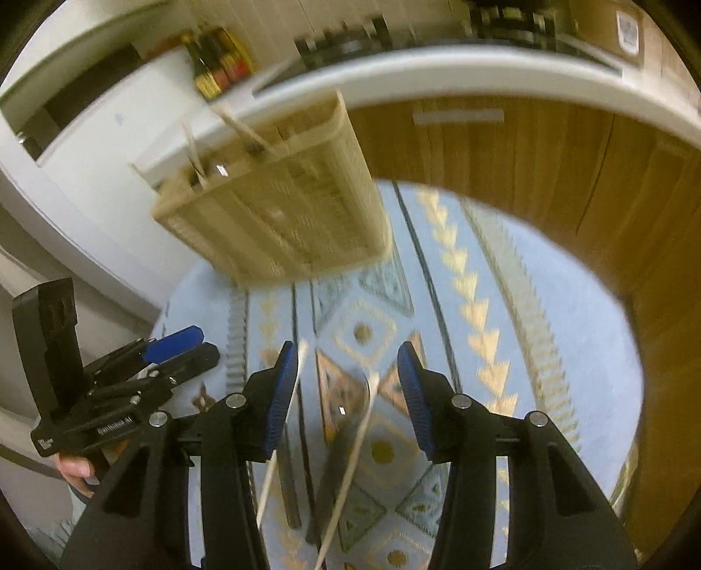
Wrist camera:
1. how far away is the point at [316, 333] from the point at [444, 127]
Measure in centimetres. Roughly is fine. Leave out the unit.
36
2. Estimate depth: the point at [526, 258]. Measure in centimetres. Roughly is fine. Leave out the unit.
21
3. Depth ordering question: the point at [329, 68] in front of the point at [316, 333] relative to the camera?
no
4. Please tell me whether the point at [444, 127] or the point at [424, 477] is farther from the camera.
point at [444, 127]
